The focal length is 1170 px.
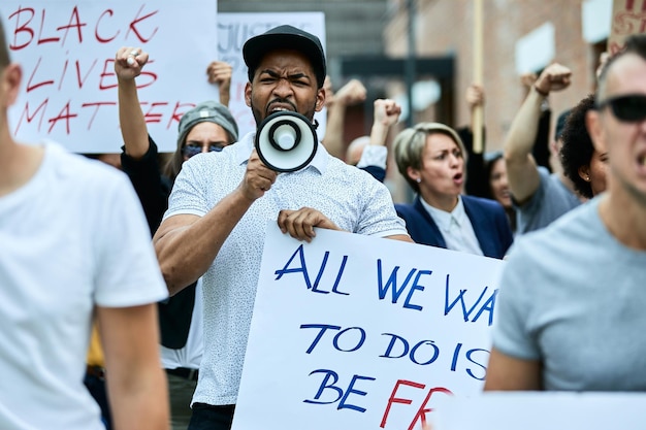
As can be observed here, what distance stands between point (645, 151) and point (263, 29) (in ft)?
15.3

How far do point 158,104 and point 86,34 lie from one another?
47 cm

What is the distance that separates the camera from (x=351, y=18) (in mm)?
35281

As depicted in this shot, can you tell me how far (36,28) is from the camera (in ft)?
17.9

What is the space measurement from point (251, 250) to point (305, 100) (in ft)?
1.63

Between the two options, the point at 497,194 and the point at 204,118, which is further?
the point at 497,194

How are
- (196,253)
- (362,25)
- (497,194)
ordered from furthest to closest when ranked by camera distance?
(362,25), (497,194), (196,253)

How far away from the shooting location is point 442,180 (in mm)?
5625

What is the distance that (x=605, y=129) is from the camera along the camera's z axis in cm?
231

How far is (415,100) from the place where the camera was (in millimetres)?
26266

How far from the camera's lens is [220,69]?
571 centimetres

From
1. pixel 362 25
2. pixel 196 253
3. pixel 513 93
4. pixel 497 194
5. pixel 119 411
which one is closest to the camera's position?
pixel 119 411

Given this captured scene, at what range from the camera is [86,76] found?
5500 mm

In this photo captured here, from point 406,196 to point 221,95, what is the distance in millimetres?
13120

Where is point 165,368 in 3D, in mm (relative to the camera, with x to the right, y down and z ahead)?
(-752, 735, 5586)

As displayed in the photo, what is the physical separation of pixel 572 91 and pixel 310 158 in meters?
10.1

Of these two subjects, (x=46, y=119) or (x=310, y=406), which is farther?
(x=46, y=119)

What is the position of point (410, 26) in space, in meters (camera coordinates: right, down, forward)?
(1.31, -2.85, 17.61)

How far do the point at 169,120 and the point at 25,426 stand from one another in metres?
3.53

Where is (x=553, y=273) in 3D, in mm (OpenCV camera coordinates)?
(457, 116, 2312)

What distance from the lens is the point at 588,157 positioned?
379cm

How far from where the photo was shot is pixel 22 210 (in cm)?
220

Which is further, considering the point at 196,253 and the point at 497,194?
the point at 497,194
